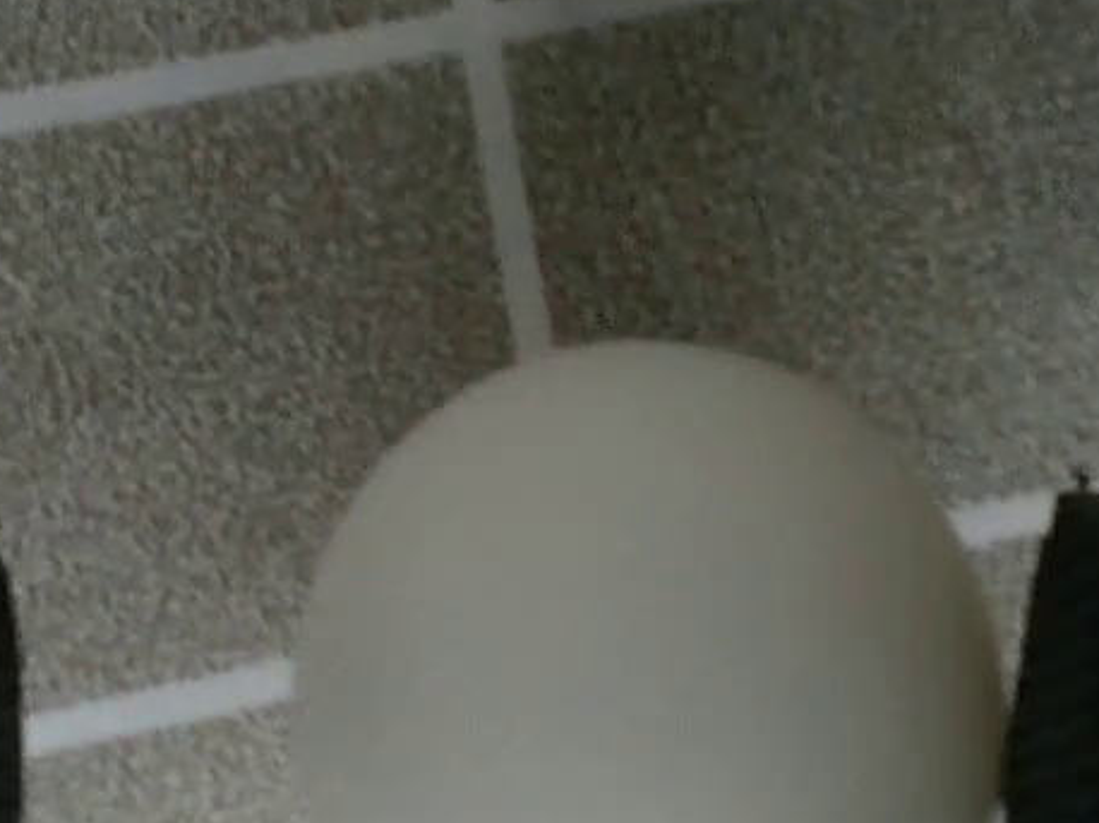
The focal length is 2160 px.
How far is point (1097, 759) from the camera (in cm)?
10.4
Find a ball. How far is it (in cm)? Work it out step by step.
Pixel: (649, 709)
Endpoints: (296, 644), (994, 644)
Size in pixels = 994 - 296 = 698 px
Real size: about 3.9 cm
Depth = focal length * real size / size in pixels = 2160 * 3.9 / 698 = 12.1 cm
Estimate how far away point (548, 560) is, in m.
0.11
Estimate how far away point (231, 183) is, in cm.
13.9
